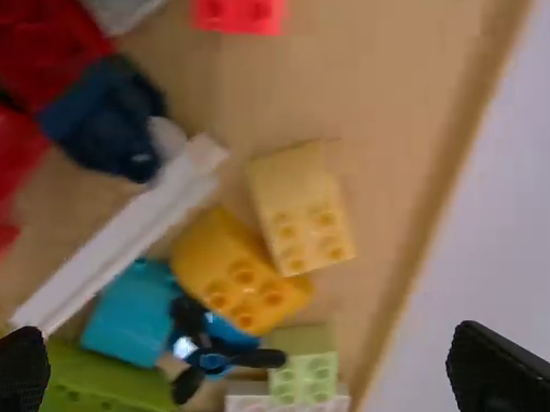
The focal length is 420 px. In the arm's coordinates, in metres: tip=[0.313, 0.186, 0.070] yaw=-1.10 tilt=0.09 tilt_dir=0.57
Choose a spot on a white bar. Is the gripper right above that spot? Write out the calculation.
White bar: at (119, 235)
Going straight down, the gripper lands at: (250, 211)
Gap right in the picture ≈ -0.045 m
Gap up in the picture ≈ 0.002 m
Picture right, in the arm's axes = (cos(yaw), sin(yaw)) = (cos(-1.10), sin(-1.10)) = (0.454, -0.891)
Picture up, in the arm's axes = (-sin(yaw), cos(yaw)) = (0.891, 0.454)
Move = gap right × picture right + gap up × picture up = -0.045 × (0.454, -0.891) + 0.002 × (0.891, 0.454) = (-0.019, 0.041) m
Goal = tip + move = (0.313, 0.186) + (-0.019, 0.041) = (0.294, 0.227) m
Length of the move = √((-0.019)² + 0.041²) = 0.045 m
Lined up (within 0.02 m)? 0.045 ≥ 0.02, so no
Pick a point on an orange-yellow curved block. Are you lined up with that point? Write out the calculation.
Orange-yellow curved block: at (237, 271)
Going straight down, the gripper lands at: (250, 211)
Gap right in the picture ≈ -0.006 m
Gap up in the picture ≈ -0.026 m
Picture right, in the arm's axes = (cos(yaw), sin(yaw)) = (cos(-1.10), sin(-1.10)) = (0.454, -0.891)
Picture up, in the arm's axes = (-sin(yaw), cos(yaw)) = (0.891, 0.454)
Move = gap right × picture right + gap up × picture up = -0.006 × (0.454, -0.891) + (-0.026) × (0.891, 0.454) = (-0.026, -0.006) m
Goal = tip + move = (0.313, 0.186) + (-0.026, -0.006) = (0.287, 0.180) m
Length of the move = √((-0.026)² + (-0.006)²) = 0.027 m
Lined up (within 0.02 m)? 0.027 ≥ 0.02, so no
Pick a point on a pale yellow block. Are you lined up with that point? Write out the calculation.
Pale yellow block: at (303, 207)
Going straight down, the gripper lands at: (250, 211)
Gap right in the picture ≈ 0.020 m
Gap up in the picture ≈ 0.002 m
Picture right, in the arm's axes = (cos(yaw), sin(yaw)) = (cos(-1.10), sin(-1.10)) = (0.454, -0.891)
Picture up, in the arm's axes = (-sin(yaw), cos(yaw)) = (0.891, 0.454)
Move = gap right × picture right + gap up × picture up = 0.020 × (0.454, -0.891) + 0.002 × (0.891, 0.454) = (0.011, -0.017) m
Goal = tip + move = (0.313, 0.186) + (0.011, -0.017) = (0.324, 0.169) m
Length of the move = √(0.011² + (-0.017)²) = 0.02025 m
Lined up (within 0.02 m)? 0.02025 ≥ 0.02, so no
